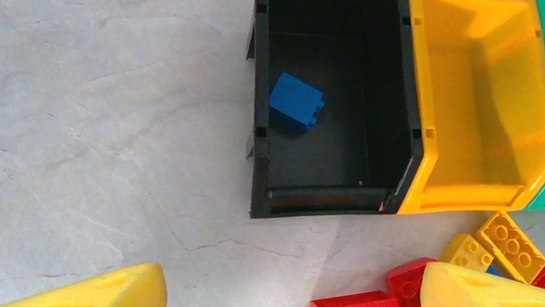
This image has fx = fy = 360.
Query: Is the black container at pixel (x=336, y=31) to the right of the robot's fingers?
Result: Yes
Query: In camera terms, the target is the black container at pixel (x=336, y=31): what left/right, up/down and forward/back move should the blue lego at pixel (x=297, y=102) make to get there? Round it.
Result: 4cm right; 7cm up; 5cm forward
